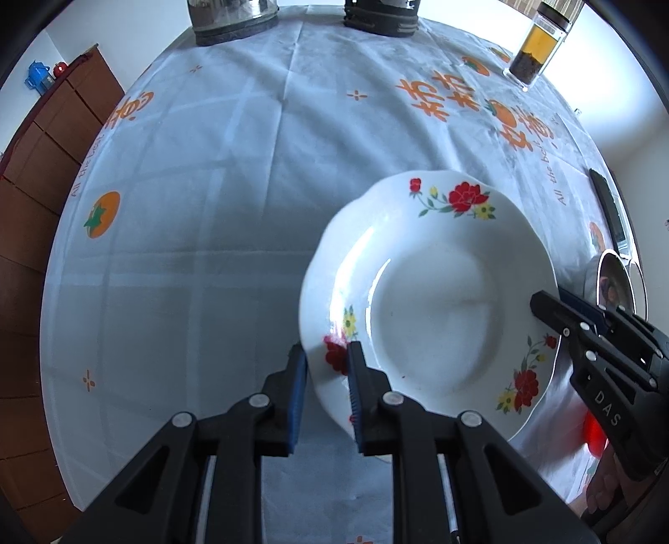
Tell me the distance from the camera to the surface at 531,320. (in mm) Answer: Around 137 mm.
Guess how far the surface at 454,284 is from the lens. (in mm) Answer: Around 155 mm.
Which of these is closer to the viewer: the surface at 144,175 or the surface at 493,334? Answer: The surface at 493,334.
